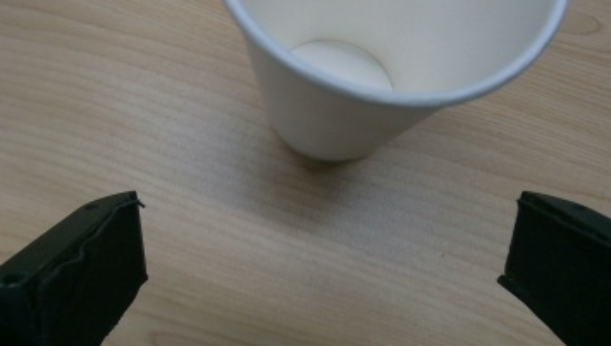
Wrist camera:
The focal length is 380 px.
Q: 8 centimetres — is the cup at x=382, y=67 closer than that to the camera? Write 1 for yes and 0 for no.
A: 0
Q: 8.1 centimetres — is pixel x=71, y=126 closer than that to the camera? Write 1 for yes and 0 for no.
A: 0
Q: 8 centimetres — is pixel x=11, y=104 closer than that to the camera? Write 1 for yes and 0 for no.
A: 0
